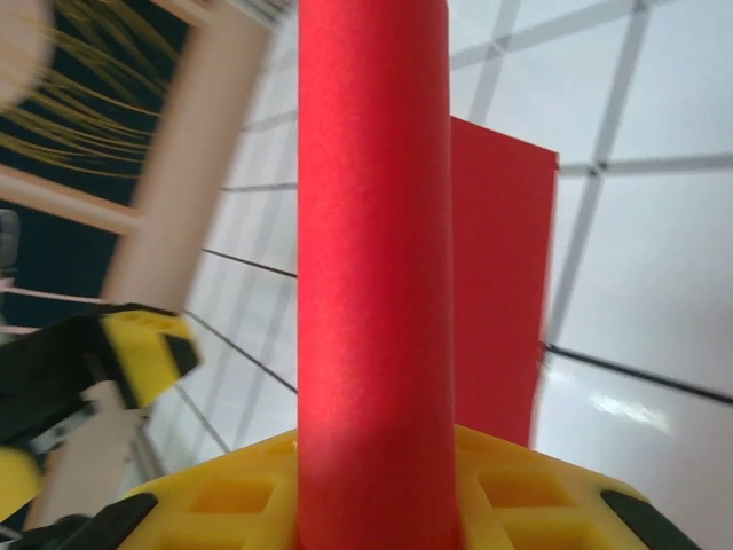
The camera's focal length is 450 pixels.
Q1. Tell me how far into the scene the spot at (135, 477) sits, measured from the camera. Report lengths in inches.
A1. 27.3 in

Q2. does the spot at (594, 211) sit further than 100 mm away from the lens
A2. yep

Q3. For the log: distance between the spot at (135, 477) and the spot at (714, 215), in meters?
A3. 0.785 m

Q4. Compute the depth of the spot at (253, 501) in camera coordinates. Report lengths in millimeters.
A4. 71 mm

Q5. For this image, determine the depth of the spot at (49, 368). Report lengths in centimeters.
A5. 24.0 cm

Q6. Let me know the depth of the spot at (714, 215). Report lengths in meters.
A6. 0.194 m

